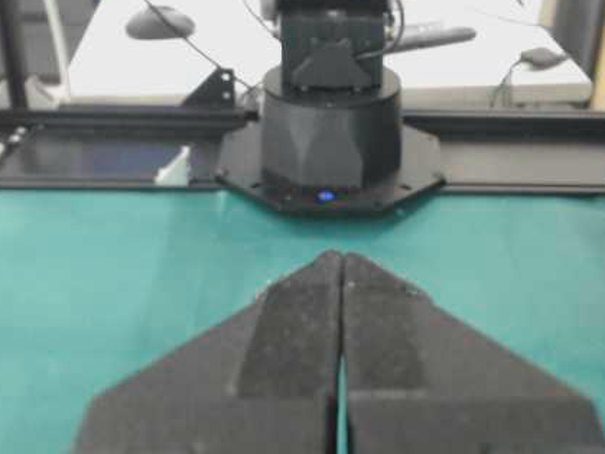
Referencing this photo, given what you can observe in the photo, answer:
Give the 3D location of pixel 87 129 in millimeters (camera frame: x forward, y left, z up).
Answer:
(924, 209, 95)

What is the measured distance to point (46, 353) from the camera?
0.614 metres

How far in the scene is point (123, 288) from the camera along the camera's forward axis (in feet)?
2.227

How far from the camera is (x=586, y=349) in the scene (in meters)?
0.617

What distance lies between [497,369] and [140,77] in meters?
1.125

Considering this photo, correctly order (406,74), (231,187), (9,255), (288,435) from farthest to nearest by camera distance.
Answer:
(406,74) → (231,187) → (9,255) → (288,435)

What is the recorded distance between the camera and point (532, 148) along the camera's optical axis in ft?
2.915

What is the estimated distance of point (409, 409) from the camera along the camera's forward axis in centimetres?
9.2

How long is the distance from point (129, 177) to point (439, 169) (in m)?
0.271

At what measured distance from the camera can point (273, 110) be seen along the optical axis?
0.783 meters

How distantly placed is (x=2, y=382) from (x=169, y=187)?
267 millimetres

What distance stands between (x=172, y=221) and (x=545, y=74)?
0.669 meters

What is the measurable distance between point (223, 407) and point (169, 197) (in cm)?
71.6

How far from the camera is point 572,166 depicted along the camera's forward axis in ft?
2.803

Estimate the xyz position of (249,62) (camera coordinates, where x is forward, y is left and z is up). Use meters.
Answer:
(1.201, 0.068, 0.208)

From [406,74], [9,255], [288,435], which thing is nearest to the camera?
[288,435]

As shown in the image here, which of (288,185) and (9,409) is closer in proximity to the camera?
(9,409)

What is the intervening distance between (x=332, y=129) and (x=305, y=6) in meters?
0.099

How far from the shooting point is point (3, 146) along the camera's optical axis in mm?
890

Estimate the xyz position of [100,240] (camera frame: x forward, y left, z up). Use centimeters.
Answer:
(73.8, 15.7, -1.1)

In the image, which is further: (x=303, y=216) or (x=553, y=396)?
(x=303, y=216)

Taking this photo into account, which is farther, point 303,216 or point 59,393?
point 303,216

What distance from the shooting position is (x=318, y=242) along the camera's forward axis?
736 mm
